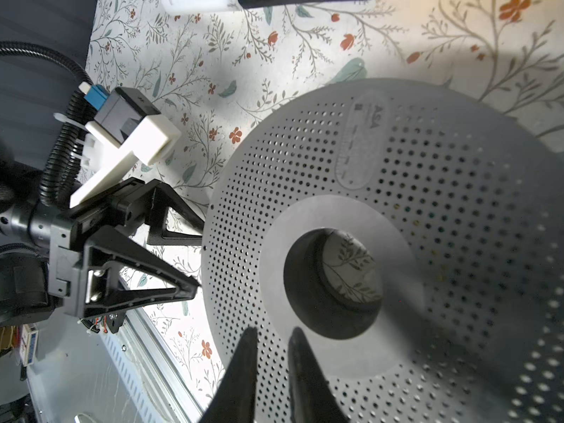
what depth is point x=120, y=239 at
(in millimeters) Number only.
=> 165
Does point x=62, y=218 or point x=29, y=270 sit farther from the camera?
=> point x=29, y=270
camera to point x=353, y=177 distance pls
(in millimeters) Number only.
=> 123
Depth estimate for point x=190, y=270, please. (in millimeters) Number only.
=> 288
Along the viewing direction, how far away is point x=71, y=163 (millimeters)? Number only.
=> 177
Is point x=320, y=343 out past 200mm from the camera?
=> No.
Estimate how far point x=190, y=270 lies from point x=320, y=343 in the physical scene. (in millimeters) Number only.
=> 209
